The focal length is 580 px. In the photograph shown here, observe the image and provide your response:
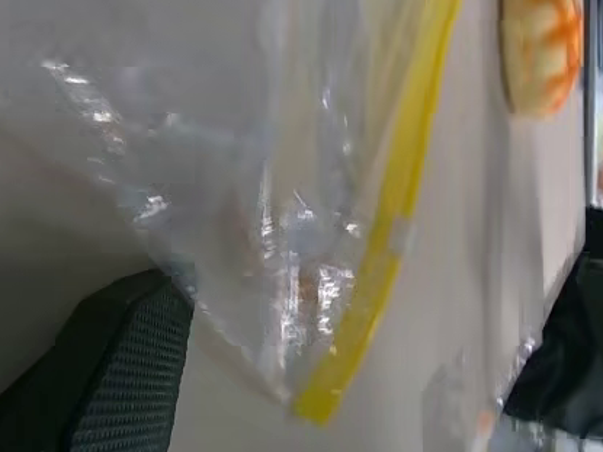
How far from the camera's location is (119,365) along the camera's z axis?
0.07 meters

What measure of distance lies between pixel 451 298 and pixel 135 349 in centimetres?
19.8

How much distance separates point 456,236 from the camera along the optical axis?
25.5 centimetres

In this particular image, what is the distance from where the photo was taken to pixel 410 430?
211 mm

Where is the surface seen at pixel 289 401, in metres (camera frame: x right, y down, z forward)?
(-0.003, 0.040, 0.129)

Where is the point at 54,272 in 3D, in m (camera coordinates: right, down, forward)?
(-0.035, 0.007, 0.083)

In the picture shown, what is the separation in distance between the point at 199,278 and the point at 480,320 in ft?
0.73

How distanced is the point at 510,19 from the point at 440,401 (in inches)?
8.22

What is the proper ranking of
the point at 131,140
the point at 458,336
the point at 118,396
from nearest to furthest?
the point at 118,396 < the point at 131,140 < the point at 458,336

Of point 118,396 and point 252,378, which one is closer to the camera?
point 118,396

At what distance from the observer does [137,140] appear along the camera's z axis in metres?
0.09

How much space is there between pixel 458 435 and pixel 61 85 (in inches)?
9.45

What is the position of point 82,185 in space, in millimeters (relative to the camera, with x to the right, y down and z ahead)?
(-32, -6, 85)

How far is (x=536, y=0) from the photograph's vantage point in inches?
12.04

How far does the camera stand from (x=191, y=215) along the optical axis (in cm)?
9.8

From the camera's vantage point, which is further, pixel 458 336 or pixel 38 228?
pixel 458 336

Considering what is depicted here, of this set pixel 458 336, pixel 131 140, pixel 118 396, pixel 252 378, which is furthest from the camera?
pixel 458 336

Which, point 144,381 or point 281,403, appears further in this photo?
point 281,403

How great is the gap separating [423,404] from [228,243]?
0.488ft

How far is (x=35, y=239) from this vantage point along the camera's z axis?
0.266 ft

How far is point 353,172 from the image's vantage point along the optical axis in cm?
14.9

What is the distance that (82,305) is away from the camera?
3.03 inches

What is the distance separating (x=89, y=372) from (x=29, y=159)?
0.03 meters
